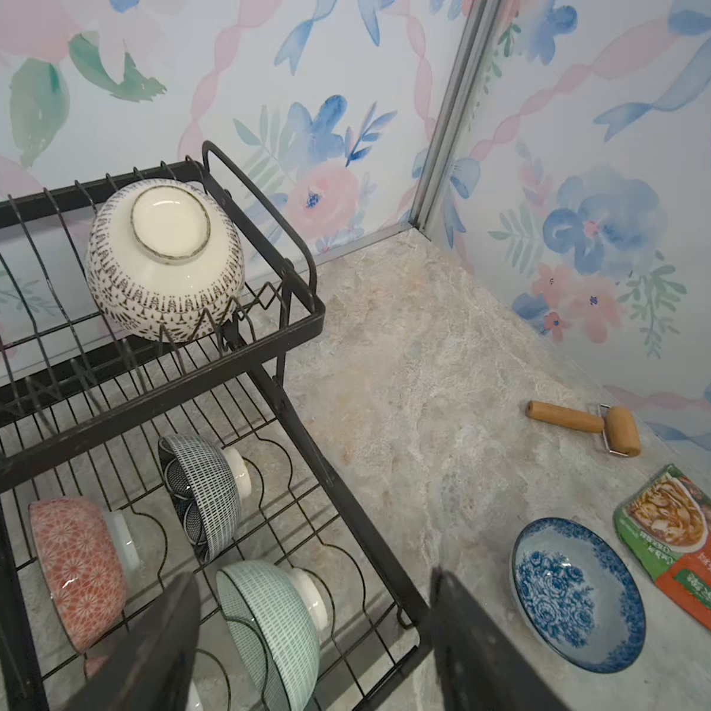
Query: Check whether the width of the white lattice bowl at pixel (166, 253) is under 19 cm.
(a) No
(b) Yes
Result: b
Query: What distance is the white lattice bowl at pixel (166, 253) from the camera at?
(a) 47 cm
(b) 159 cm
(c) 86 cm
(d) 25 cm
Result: d
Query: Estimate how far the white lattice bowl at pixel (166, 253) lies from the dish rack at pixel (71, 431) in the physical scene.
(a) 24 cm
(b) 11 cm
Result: b
